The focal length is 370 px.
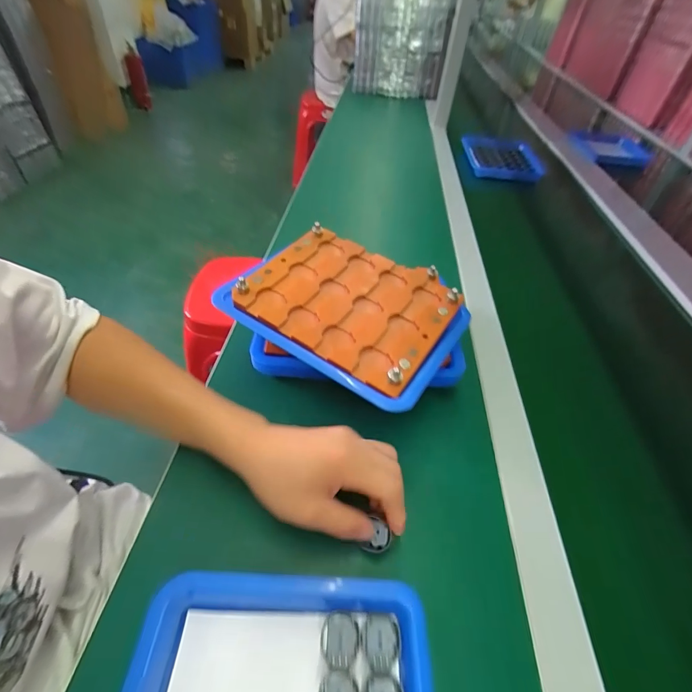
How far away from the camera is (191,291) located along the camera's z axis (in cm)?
105.3

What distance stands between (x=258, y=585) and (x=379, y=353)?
19.5 centimetres

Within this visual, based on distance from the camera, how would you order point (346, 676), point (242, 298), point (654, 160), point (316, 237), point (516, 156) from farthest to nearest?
point (654, 160), point (516, 156), point (316, 237), point (242, 298), point (346, 676)

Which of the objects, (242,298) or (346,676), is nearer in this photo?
(346,676)

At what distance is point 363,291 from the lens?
1.222 feet

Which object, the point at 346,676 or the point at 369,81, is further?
the point at 369,81

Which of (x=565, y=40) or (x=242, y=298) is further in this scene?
(x=565, y=40)

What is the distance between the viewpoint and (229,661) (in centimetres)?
23.8

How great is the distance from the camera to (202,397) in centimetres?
30.0

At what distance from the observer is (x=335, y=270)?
15.34 inches

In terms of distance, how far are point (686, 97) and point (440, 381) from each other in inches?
55.49

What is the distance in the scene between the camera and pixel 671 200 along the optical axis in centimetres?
110.4

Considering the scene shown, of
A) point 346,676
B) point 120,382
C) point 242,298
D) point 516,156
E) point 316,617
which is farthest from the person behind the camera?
point 516,156

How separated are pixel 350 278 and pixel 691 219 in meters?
1.228

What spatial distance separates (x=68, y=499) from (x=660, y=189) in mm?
1552

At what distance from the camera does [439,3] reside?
121.2cm

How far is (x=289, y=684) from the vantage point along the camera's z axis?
0.233 m

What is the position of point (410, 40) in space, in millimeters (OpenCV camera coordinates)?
(211, -1006, 1215)

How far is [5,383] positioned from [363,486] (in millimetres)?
258

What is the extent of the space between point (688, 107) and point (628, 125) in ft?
0.520

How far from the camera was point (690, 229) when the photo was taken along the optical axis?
3.493ft

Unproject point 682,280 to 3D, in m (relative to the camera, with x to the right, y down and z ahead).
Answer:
(1.067, -0.209, 1.171)

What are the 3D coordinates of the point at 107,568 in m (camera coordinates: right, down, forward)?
(-0.211, 0.197, 0.326)
